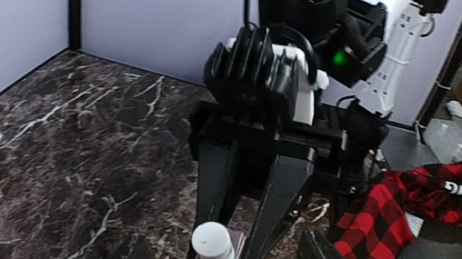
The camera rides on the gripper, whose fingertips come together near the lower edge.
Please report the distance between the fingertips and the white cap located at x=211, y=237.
The white cap located at x=211, y=237 is 2.4 cm away.

